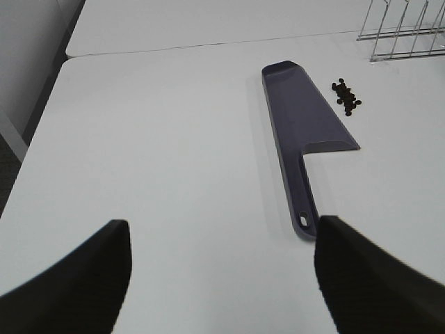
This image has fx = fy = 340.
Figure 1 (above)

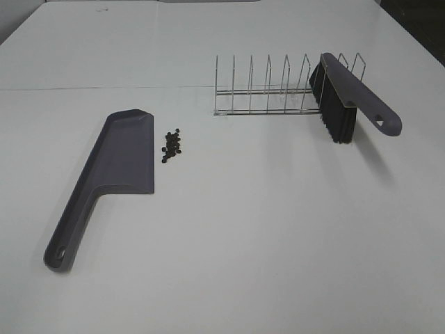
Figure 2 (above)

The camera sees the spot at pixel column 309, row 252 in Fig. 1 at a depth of 0.378 m.
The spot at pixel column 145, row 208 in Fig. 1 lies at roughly 0.422 m from the camera.
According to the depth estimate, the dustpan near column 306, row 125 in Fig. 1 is 0.503 m from the camera.
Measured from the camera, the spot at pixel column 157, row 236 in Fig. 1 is 0.397 m away.
